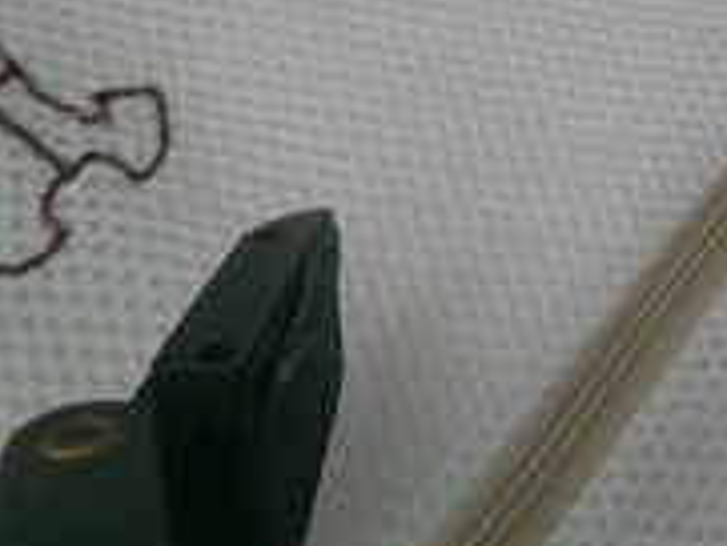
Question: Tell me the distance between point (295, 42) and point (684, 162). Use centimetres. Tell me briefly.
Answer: Looks like 8.5 cm.

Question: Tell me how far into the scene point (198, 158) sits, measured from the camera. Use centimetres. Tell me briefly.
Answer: 16.7 cm, roughly.

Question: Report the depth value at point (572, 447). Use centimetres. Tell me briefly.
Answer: That's 15.8 cm.

